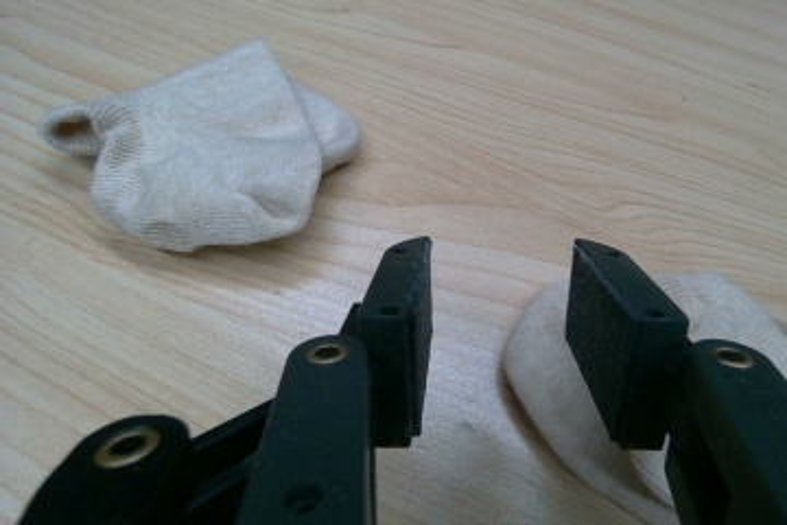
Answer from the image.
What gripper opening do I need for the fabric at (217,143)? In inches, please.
About 3.6 in.

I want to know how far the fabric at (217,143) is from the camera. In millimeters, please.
About 158 mm.

